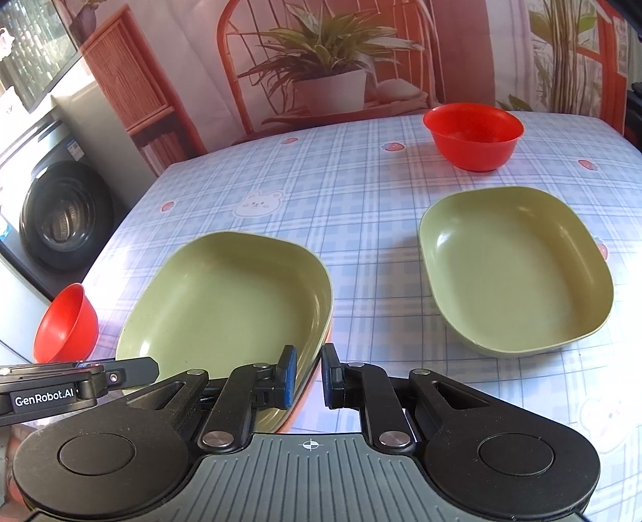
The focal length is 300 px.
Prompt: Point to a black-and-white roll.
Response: I can't answer that: there isn't a black-and-white roll in the photo.

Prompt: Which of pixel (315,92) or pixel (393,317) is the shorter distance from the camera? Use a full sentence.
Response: Measured from the camera, the closer of pixel (315,92) and pixel (393,317) is pixel (393,317).

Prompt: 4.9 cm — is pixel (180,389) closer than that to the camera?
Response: no

